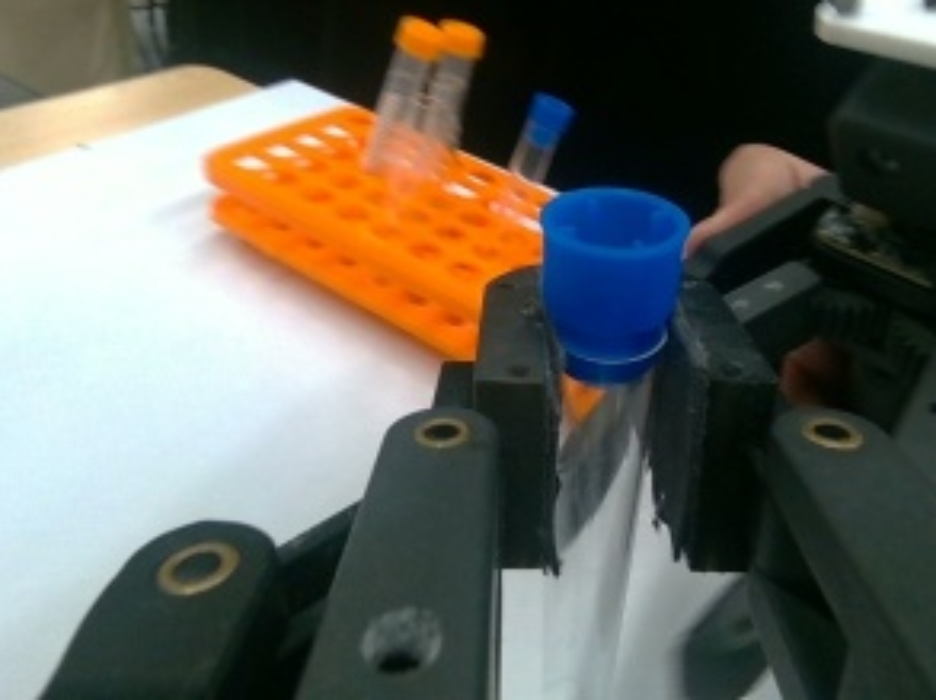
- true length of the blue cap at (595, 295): 0.024 m
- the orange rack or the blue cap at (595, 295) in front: The blue cap
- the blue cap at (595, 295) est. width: 0.016 m
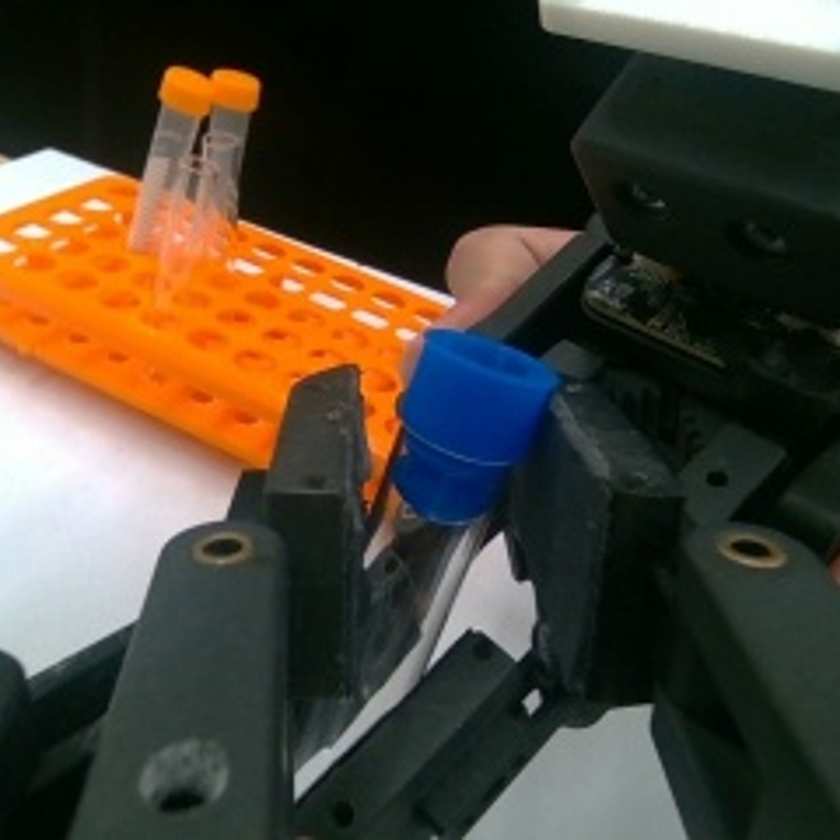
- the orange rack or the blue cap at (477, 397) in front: The blue cap
